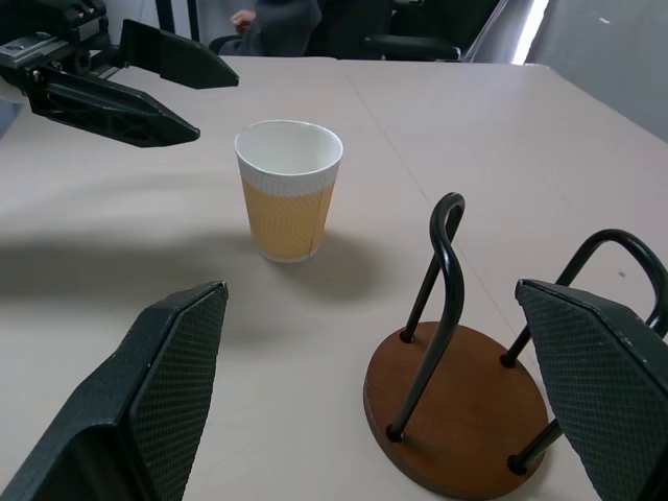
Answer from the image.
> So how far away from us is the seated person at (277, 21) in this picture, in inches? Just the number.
34.9
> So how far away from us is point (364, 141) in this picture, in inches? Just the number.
18.8
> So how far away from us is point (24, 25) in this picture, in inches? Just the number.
8.0
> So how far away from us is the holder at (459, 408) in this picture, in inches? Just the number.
9.1
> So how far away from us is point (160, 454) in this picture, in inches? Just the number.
2.5
